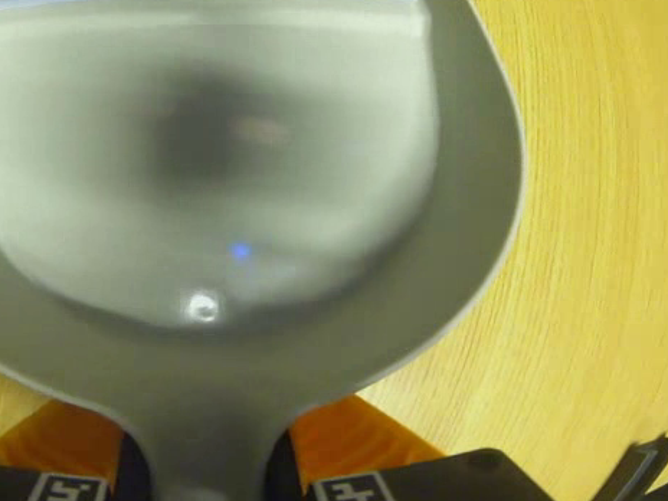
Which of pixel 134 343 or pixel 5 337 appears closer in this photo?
pixel 5 337

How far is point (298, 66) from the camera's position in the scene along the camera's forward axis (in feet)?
0.478

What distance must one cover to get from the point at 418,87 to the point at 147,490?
0.525ft

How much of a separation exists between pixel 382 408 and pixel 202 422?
72 mm

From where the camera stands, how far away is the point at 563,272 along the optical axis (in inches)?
6.99

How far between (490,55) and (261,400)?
13.7 cm

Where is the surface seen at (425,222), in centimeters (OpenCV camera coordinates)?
(3.1, -1.0, 15.2)

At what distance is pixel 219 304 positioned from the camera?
0.143 meters

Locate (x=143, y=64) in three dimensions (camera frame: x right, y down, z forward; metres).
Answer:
(-0.063, -0.071, 0.133)

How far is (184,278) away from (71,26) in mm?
109

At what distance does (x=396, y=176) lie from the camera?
0.509 feet

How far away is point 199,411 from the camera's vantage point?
0.360 ft

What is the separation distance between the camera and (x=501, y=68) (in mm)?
134

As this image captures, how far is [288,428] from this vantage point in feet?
0.357

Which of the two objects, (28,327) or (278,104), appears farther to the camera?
(278,104)

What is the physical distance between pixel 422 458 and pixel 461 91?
0.127 metres

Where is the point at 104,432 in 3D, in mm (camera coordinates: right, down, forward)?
(-52, 55, 97)

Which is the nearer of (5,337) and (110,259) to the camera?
(5,337)

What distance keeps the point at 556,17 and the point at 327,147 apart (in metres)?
0.151

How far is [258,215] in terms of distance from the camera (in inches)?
5.75

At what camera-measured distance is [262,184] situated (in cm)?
14.6
